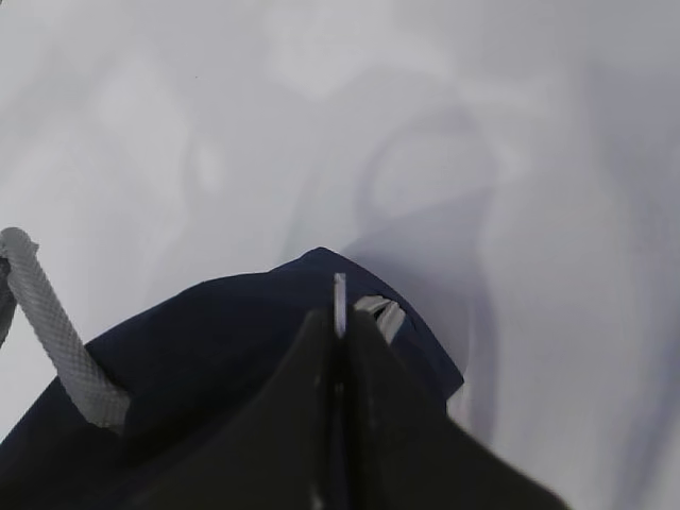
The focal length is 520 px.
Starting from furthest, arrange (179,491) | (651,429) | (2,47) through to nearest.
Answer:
1. (2,47)
2. (651,429)
3. (179,491)

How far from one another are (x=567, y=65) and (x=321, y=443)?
0.359 metres

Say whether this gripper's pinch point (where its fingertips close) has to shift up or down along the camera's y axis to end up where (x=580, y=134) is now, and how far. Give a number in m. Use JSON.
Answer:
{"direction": "up", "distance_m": 0.092}

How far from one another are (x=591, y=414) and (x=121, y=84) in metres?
0.460

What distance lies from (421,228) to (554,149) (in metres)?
0.102

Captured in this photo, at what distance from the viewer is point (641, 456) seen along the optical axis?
0.300 metres

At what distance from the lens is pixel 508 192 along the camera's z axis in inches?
13.89

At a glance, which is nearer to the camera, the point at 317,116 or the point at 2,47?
the point at 317,116

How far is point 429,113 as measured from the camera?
1.257 feet

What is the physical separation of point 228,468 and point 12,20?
64.1cm

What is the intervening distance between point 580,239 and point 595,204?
0.98 inches

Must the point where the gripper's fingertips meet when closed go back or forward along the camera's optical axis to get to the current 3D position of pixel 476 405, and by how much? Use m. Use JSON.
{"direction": "forward", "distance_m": 0.212}

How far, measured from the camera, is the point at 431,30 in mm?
397

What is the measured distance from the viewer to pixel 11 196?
498 mm

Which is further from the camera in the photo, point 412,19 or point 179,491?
point 412,19

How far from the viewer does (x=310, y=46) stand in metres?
0.428

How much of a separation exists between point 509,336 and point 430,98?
0.585 ft

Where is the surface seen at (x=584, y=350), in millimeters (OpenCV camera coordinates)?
(147, 69, 318)

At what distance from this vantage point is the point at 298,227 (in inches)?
15.61

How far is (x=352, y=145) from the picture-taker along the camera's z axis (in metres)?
0.396

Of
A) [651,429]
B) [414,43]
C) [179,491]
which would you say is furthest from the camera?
[414,43]

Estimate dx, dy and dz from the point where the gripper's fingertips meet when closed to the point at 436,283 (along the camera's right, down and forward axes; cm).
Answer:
(6.5, 0.7, 23.3)

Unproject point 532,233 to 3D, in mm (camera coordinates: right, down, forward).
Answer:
(124, -2, 342)

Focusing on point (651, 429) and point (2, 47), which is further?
point (2, 47)

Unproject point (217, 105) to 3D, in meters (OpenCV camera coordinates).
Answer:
(-0.106, -0.110, 0.443)

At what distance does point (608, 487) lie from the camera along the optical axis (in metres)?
0.302

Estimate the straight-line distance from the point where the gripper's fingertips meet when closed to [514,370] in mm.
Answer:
243
